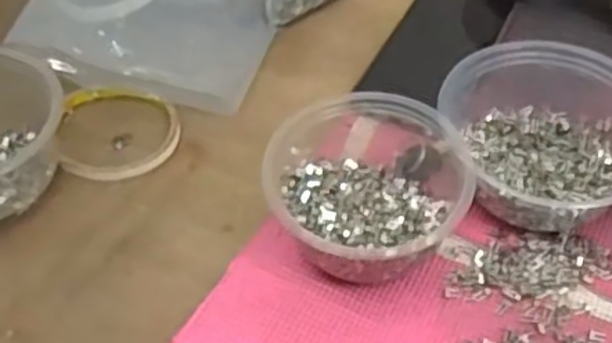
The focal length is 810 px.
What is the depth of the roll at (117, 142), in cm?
53.9
